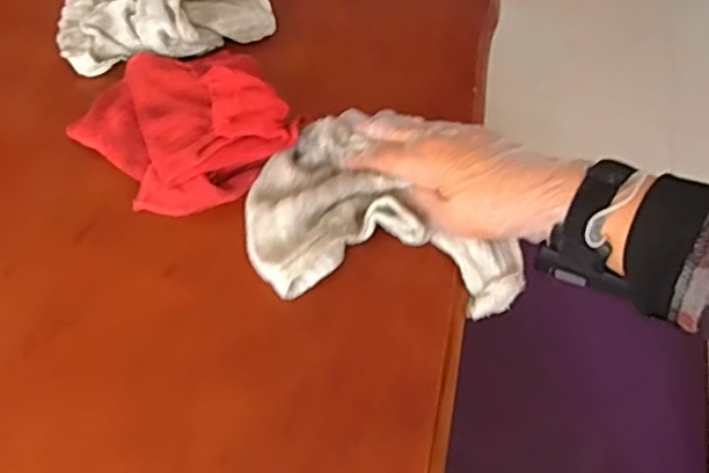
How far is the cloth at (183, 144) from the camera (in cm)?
50.6
